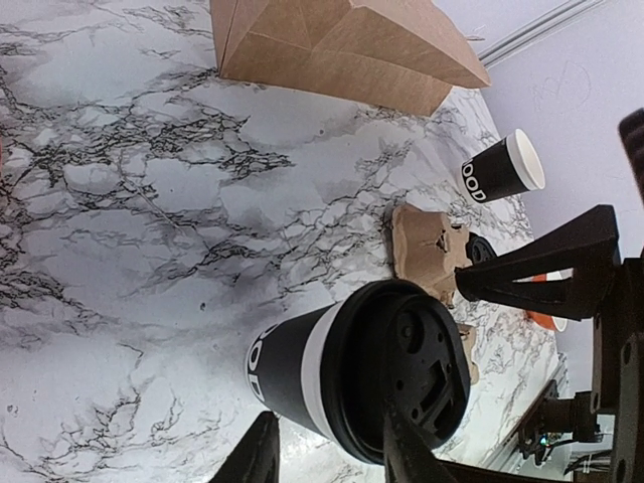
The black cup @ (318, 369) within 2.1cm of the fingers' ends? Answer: No.
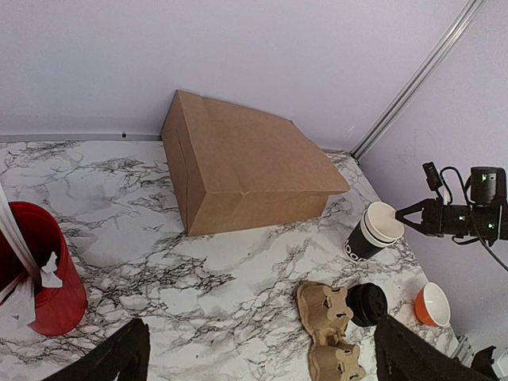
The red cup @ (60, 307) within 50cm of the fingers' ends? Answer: Yes.
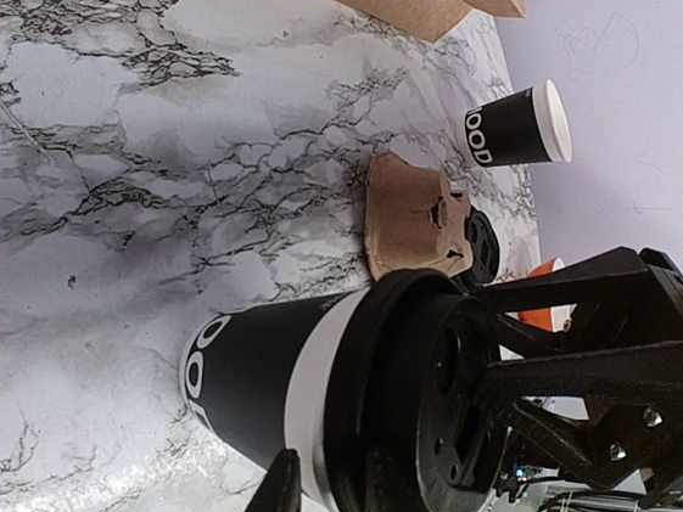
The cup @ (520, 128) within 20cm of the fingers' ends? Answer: No.
